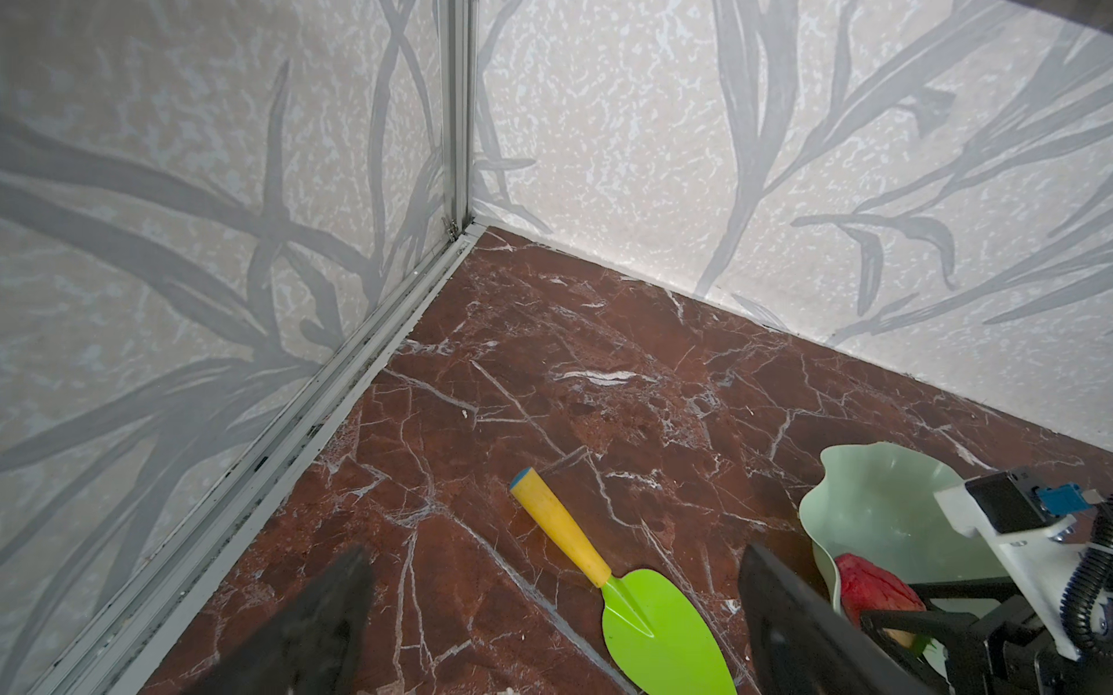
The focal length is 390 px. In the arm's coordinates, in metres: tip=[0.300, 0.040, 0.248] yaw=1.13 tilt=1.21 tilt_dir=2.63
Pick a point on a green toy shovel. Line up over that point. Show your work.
Green toy shovel: pixel (658, 638)
Where the gripper would land: (483, 675)
Offset right in the image ≈ 0.130 m
Offset up in the image ≈ 0.020 m
Image right, in the arm's axes = (cos(yaw), sin(yaw)) = (cos(1.13), sin(1.13)) = (0.427, 0.904)
Image up, in the arm's axes = (-sin(yaw), cos(yaw)) = (-0.904, 0.427)
Move = offset right × image right + offset up × image up = 0.130 × (0.427, 0.904) + 0.020 × (-0.904, 0.427) = (0.037, 0.126) m
Target = tip + move = (0.300, 0.040) + (0.037, 0.126) = (0.337, 0.166) m
Distance to move = √(0.037² + 0.126²) = 0.131 m
Lined up already (within 0.02 m)? 0.131 ≥ 0.02, so no
